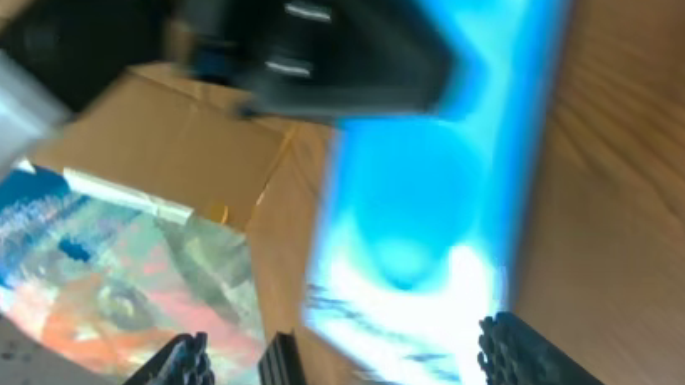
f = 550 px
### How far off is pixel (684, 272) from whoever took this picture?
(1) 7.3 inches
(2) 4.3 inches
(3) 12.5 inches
3

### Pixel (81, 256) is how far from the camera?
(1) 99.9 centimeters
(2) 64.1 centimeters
1

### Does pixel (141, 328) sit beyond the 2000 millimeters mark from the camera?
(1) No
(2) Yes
1

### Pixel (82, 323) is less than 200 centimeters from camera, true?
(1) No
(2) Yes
2

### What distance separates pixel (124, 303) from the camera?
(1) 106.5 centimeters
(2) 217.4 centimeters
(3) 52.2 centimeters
1

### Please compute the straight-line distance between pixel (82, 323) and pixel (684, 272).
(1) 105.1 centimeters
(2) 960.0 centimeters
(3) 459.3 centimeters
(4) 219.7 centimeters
1

